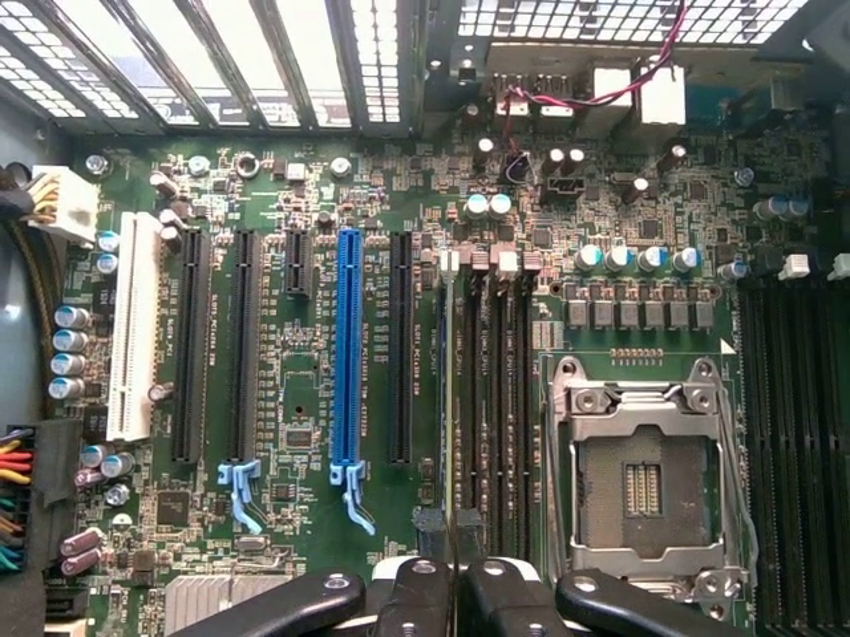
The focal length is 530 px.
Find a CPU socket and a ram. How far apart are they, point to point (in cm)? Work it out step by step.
CPU socket: pixel (644, 485), depth ≈ 20.5 cm
Ram: pixel (448, 398), depth ≈ 20.4 cm
Difference in the image plane ≈ 8.5 cm
Depth difference = 20.5 - 20.4 = 0.1 cm
Distance = √(difference in the image plane² + depth difference²) = √(8.5² + 0.1²) = 8.5 cm
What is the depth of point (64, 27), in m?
0.152
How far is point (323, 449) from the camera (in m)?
0.205
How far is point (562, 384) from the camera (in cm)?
21.0
